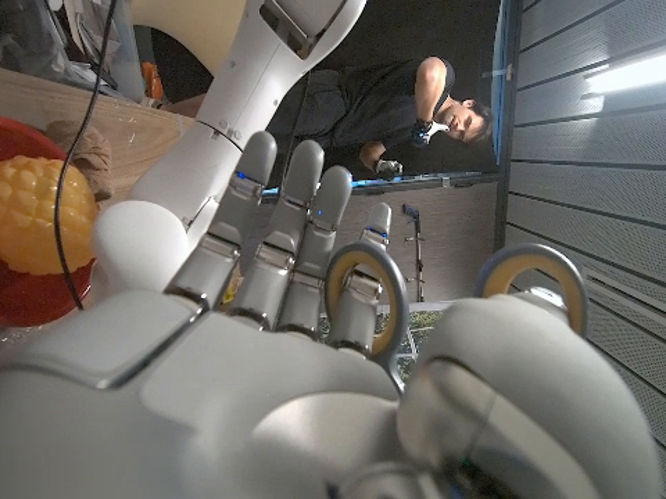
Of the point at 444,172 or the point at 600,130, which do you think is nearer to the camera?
the point at 600,130

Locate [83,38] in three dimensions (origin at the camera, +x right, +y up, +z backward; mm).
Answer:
(-923, 725, -1206)

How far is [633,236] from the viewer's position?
3.893 ft

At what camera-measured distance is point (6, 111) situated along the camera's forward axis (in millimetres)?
315

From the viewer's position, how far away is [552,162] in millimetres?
1629

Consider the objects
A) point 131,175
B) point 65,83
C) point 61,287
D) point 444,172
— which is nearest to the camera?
point 61,287

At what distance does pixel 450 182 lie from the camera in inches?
82.09

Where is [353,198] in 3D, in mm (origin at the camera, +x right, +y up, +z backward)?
(142, 313, -2088)

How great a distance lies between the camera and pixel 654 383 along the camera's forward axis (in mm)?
1133

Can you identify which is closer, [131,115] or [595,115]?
[131,115]

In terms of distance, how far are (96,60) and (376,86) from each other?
1260mm

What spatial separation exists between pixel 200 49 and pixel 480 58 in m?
1.65

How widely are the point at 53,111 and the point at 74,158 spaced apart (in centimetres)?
8.7

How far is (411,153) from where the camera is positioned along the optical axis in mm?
2021

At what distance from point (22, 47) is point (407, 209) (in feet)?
6.21

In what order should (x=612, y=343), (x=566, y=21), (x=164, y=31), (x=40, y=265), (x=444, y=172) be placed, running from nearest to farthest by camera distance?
1. (x=40, y=265)
2. (x=612, y=343)
3. (x=566, y=21)
4. (x=164, y=31)
5. (x=444, y=172)

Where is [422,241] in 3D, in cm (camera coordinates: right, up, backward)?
(64.1, 4.8, -217.2)

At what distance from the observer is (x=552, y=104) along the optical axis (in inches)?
63.17

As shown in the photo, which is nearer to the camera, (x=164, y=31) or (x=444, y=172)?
(x=164, y=31)

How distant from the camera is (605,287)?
4.353 feet

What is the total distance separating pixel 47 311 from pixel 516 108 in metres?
2.33

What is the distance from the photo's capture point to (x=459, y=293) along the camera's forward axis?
2.26 meters

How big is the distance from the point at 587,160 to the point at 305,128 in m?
1.38
